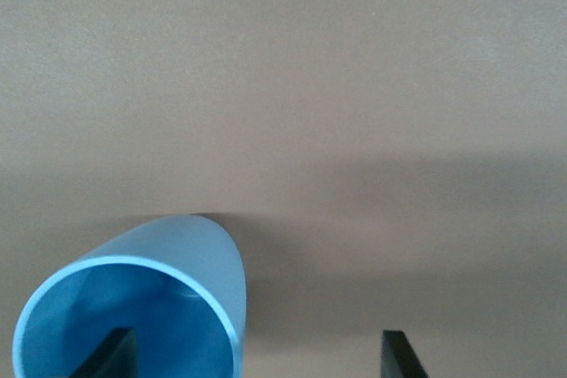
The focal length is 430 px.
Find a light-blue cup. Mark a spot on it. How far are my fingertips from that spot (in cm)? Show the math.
Where the fingertips would meet: at (263, 341), depth ≈ 16.4 cm
Light-blue cup: at (188, 367), depth ≈ 20.1 cm
Forward = object depth − fingertip depth = 20.1 − 16.4 = 3.7 cm
Right of the fingertips ≈ -3.7 cm
Down from the fingertips ≈ 2.6 cm
Straight-line distance = √(forward² + right² + down²) = √(3.7² + (-3.7)² + 2.6²) = 5.8 cm
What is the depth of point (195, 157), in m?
0.240
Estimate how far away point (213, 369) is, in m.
0.190
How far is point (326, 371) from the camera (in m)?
0.265
